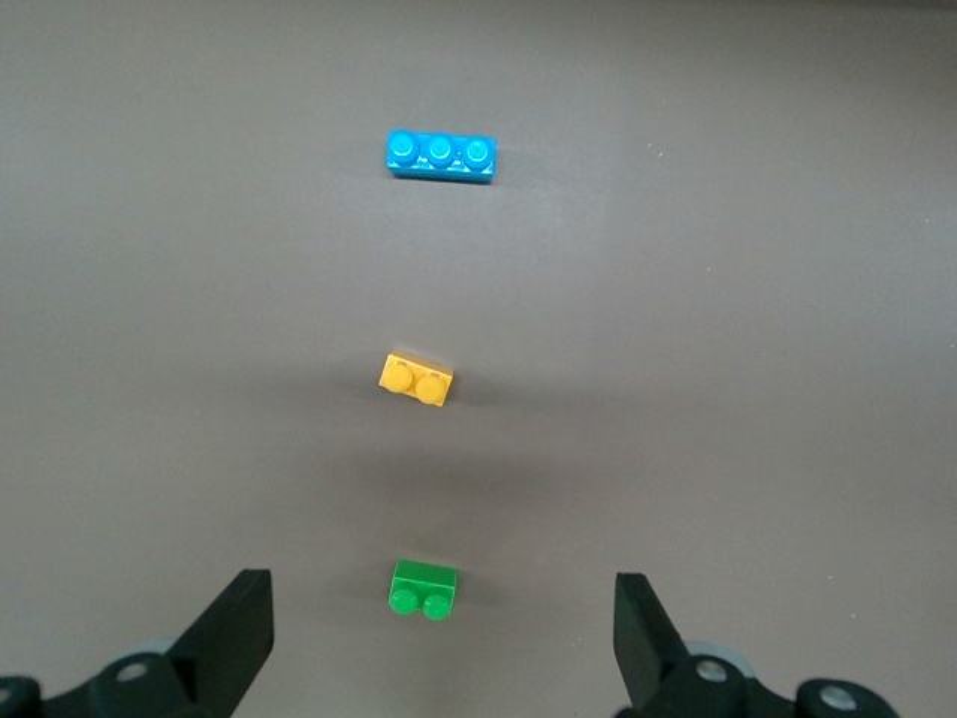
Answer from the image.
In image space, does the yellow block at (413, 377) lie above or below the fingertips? Above.
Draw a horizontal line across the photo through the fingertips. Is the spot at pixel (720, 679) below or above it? Below.
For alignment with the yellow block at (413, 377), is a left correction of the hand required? yes
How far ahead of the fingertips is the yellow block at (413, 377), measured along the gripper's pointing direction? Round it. Approximately 37 centimetres.
